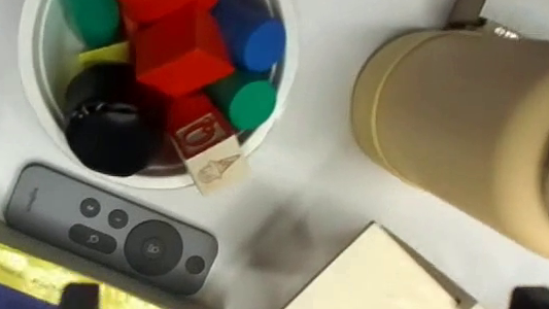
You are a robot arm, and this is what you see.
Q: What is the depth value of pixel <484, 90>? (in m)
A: ~0.357m.
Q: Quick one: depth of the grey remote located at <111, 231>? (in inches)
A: ~19.1in.
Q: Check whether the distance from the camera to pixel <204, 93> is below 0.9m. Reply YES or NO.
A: YES.
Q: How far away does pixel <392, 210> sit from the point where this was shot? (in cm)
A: ~53.5cm.
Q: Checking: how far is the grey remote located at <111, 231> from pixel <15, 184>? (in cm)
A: ~6.9cm.
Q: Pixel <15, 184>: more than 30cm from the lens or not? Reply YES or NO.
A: YES.
